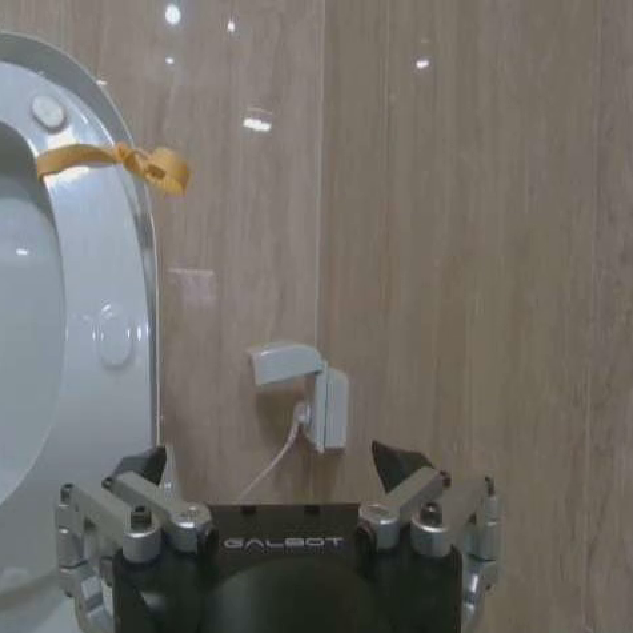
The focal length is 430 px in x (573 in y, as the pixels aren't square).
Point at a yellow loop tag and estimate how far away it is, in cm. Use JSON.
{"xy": [160, 167], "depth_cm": 46.3}
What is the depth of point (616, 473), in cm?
28.8
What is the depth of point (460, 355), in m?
0.45
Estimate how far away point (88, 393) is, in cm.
38.5
